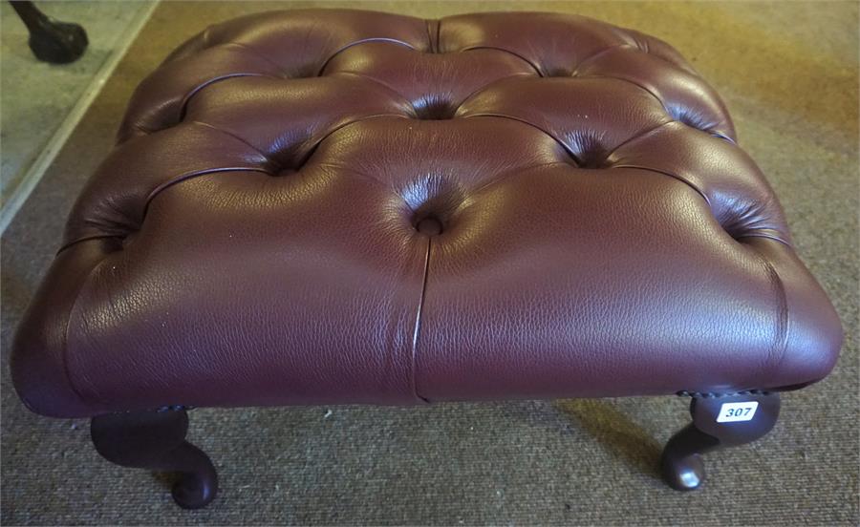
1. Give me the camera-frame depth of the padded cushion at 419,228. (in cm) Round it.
Roughly 65 centimetres.
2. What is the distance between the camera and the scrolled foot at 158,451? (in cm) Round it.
The camera is 68 centimetres from the scrolled foot at 158,451.
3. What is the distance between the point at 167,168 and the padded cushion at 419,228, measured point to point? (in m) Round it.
About 0.20 metres.
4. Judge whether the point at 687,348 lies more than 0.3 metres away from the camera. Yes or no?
Yes
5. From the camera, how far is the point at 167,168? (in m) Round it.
About 0.66 metres from the camera.
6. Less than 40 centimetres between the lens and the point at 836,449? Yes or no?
No
